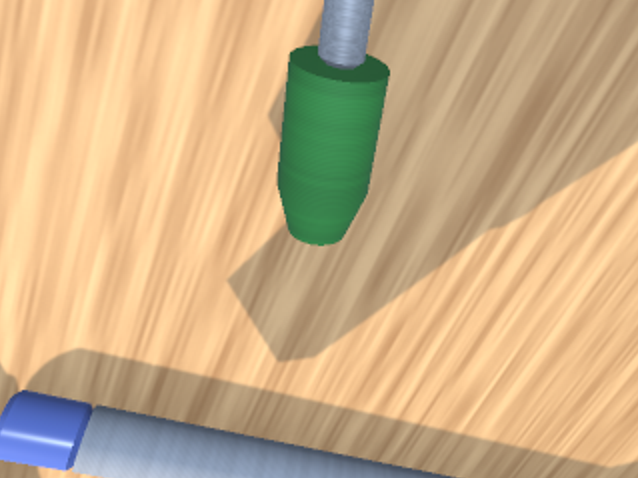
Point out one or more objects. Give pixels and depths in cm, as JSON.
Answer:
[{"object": "pen", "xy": [287, 477], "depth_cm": 11.5}, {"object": "plug", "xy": [333, 113], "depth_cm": 7.4}]

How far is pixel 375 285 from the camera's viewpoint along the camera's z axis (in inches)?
4.04

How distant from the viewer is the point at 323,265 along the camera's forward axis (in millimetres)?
101

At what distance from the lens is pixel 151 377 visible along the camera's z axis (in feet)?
0.376

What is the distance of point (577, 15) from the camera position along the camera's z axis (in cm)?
7.8

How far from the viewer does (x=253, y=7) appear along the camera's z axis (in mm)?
79

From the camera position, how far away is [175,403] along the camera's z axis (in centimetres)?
11.8

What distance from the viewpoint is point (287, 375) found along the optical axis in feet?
0.374
